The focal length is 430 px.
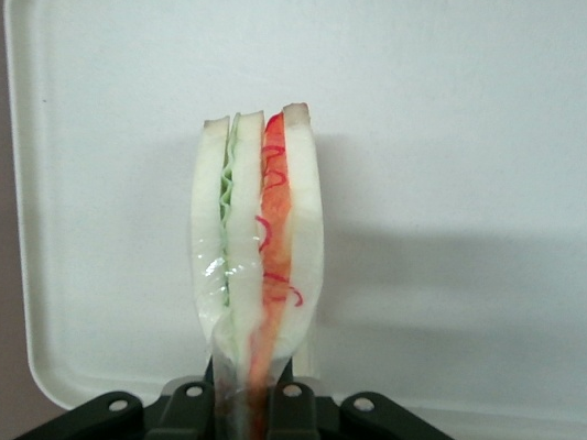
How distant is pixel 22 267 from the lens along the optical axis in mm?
255

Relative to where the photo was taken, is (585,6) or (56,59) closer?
(585,6)

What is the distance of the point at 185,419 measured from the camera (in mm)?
104

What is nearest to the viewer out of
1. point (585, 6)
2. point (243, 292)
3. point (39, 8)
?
point (243, 292)

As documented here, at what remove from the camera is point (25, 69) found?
0.242 m

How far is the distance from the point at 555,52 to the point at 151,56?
213mm

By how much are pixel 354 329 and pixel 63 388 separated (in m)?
0.188

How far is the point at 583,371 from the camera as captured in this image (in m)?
0.242

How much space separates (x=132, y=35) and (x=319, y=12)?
4.09 inches

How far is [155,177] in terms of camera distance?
0.808 feet

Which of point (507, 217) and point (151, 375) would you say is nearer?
point (507, 217)

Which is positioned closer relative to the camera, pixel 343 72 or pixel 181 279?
pixel 343 72

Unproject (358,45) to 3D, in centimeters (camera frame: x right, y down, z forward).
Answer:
(3.4, -9.2, 22.5)

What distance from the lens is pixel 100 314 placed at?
0.263 metres

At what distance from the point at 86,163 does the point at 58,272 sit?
0.071 m

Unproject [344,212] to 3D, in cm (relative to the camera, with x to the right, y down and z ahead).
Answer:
(2.8, -0.4, 24.0)

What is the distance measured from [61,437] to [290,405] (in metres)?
0.054

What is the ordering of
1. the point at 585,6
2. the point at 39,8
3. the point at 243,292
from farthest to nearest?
the point at 39,8
the point at 585,6
the point at 243,292

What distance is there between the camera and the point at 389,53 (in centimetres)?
22.5

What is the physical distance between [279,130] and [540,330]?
0.192 metres

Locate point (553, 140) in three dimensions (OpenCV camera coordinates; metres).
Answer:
(0.136, -0.042, 0.224)

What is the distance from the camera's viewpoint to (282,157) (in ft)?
0.487

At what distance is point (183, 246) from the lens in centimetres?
25.1
